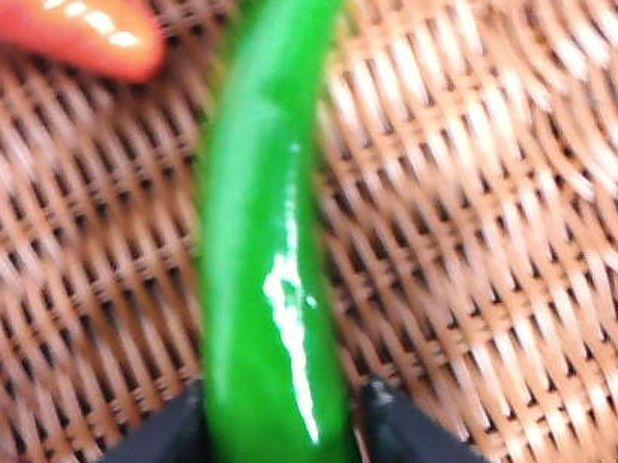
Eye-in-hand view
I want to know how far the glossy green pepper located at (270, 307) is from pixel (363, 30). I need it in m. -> 0.071m.
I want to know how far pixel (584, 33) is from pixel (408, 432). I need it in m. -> 0.090m.
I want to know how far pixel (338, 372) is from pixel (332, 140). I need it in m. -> 0.055m.
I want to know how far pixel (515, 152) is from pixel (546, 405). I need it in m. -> 0.055m.
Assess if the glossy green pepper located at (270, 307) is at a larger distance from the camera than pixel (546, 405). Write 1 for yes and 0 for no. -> 0
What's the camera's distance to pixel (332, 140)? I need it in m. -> 0.148m.
